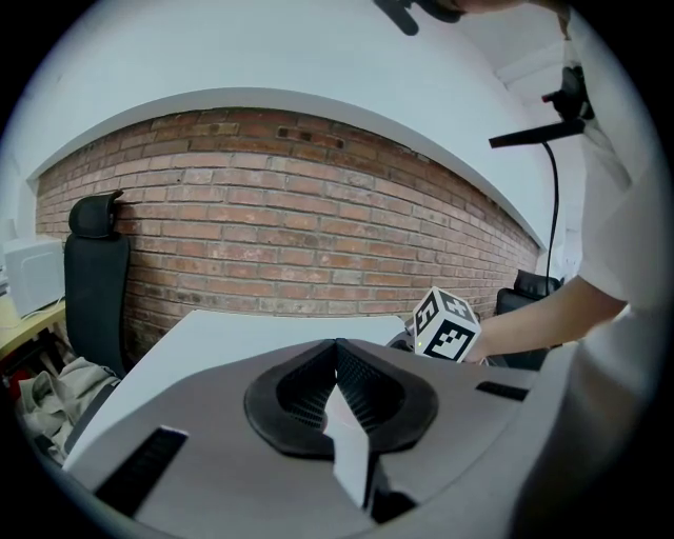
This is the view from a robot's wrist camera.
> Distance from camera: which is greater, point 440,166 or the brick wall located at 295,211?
Point 440,166.
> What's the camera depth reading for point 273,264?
Approximately 503 millimetres.
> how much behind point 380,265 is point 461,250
Approximately 118 millimetres.
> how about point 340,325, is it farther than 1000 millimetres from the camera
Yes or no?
No.
